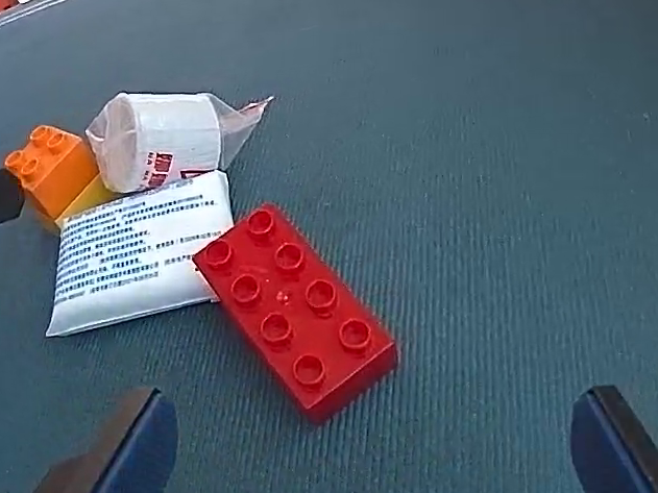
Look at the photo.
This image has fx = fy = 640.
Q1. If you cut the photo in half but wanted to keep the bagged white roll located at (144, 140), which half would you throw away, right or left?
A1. right

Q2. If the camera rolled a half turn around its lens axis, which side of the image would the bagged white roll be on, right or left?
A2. right

